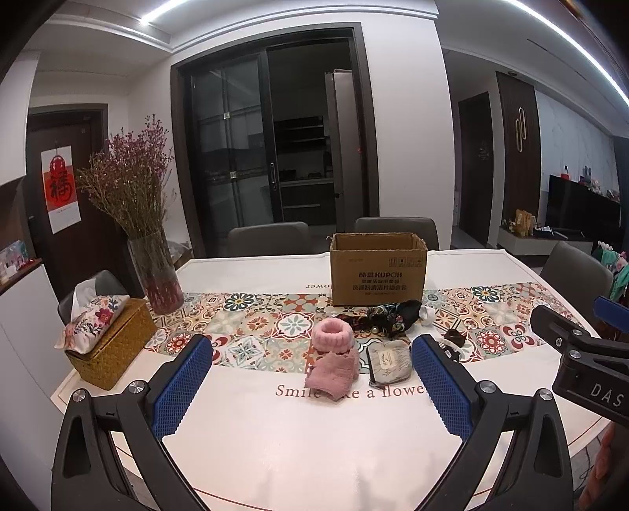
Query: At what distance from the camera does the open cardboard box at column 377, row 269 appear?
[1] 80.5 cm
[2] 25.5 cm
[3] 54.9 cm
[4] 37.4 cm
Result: 3
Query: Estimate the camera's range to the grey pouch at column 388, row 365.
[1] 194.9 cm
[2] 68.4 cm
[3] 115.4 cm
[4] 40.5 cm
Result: 4
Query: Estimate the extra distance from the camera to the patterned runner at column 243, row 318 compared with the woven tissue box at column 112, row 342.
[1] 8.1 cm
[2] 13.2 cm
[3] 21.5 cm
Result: 3
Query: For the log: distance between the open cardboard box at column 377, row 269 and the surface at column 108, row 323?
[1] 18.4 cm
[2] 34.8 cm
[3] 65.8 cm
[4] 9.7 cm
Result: 3
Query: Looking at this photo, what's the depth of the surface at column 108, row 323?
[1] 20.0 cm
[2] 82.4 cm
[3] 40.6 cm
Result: 3
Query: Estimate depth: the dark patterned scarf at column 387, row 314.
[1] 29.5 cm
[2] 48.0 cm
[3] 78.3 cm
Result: 2
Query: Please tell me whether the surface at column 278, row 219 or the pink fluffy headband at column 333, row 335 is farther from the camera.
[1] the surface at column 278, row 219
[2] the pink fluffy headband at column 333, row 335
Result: 1
